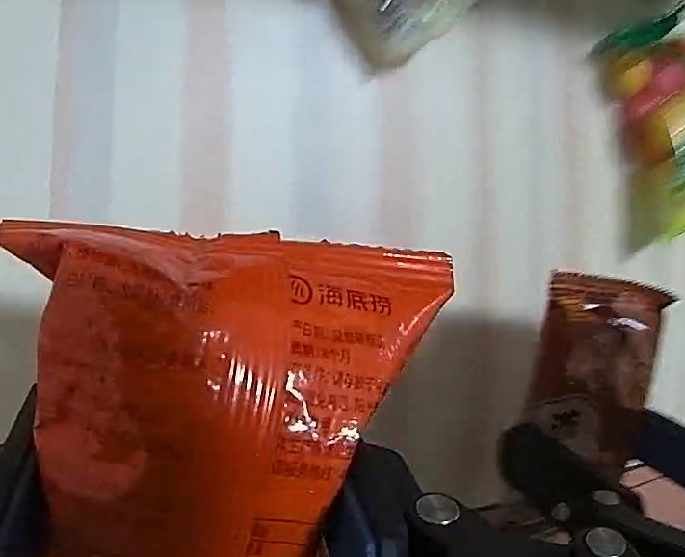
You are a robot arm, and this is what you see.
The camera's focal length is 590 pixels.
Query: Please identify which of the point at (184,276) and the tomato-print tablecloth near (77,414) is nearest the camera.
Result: I can't find the tomato-print tablecloth in this picture.
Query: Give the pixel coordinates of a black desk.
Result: The camera can't see the black desk from here.
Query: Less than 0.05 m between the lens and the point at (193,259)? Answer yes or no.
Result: no
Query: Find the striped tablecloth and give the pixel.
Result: (127,89)
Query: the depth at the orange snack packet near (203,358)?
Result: Around 0.083 m.
